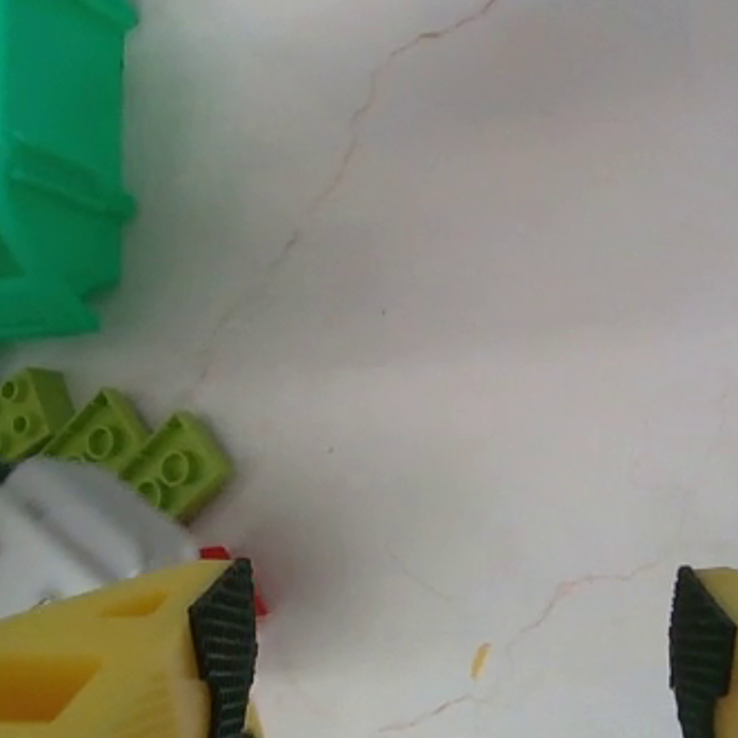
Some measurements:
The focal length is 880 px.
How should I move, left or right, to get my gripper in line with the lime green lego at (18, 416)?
left
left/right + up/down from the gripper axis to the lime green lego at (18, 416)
left: 18 centimeters, then down: 13 centimeters
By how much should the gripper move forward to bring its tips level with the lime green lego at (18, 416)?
22 centimeters
